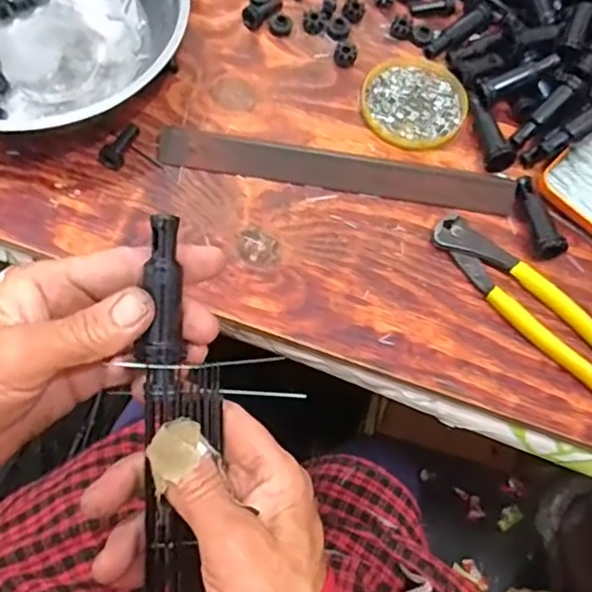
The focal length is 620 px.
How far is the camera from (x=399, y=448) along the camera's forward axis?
1.142 meters

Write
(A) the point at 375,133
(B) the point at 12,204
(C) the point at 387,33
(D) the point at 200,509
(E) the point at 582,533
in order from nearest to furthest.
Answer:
(D) the point at 200,509
(B) the point at 12,204
(A) the point at 375,133
(C) the point at 387,33
(E) the point at 582,533

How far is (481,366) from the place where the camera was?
1.403 ft

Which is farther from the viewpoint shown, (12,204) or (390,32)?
(390,32)

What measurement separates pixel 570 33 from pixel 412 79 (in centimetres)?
12.9

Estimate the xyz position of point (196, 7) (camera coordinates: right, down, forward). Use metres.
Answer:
(-0.086, -0.249, 0.538)

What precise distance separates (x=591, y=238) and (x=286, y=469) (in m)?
0.326

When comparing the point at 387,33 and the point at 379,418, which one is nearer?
the point at 387,33

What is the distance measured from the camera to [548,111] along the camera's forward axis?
1.622ft

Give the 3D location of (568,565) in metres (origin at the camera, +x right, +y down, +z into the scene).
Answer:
(0.489, 0.484, 1.115)

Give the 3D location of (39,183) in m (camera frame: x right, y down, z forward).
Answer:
(-0.189, -0.083, 0.458)

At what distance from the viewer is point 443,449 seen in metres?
1.138

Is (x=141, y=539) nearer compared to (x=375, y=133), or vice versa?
(x=141, y=539)

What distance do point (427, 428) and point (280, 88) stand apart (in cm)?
79.8

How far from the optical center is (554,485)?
110.2 centimetres

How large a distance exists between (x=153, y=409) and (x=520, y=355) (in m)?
0.265

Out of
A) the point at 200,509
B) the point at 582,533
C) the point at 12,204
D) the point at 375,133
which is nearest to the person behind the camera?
the point at 200,509

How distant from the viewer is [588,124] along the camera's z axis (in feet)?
1.539

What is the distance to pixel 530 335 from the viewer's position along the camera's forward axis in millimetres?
434

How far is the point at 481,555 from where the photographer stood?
43.39 inches

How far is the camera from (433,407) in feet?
1.451

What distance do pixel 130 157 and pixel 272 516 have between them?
0.308 m

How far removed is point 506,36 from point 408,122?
0.373 ft
